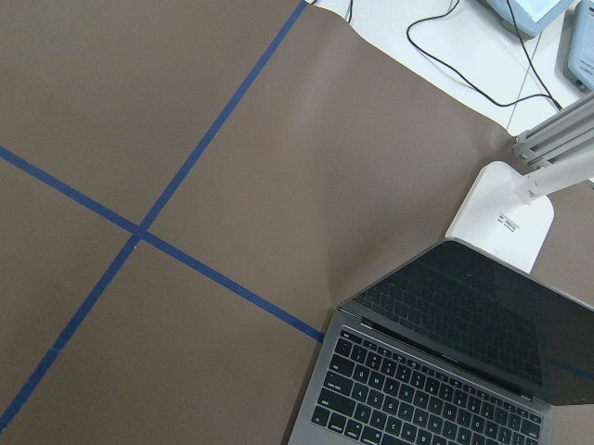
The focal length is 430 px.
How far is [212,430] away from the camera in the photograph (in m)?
0.429

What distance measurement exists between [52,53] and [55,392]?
0.370 metres

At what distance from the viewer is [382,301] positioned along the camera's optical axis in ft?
1.456

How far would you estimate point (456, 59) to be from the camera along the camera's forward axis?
2.636ft

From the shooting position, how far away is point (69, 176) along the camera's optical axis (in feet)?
1.510

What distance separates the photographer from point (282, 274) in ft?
1.614

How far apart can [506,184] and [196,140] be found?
16.53 inches

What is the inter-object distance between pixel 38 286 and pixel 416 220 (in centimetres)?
43.6

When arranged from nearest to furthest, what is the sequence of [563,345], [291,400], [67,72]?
1. [563,345]
2. [291,400]
3. [67,72]

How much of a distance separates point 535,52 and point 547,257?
49.6cm

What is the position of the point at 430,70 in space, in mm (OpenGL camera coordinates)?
(241, 278, -779)

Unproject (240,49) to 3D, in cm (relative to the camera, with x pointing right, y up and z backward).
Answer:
(-7.3, 22.7, -56.0)

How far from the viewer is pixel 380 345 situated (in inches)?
19.35

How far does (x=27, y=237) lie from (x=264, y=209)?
246 mm

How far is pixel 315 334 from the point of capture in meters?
0.483

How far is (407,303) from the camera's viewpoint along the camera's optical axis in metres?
0.429

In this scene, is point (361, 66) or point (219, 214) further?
point (361, 66)

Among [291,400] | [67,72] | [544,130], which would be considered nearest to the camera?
[291,400]

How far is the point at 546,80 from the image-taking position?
2.800 feet

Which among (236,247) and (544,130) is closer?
(236,247)

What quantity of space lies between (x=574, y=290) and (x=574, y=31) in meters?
0.611

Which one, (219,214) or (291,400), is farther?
(219,214)

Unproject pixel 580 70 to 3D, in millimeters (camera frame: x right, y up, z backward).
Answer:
(567, 307, -856)
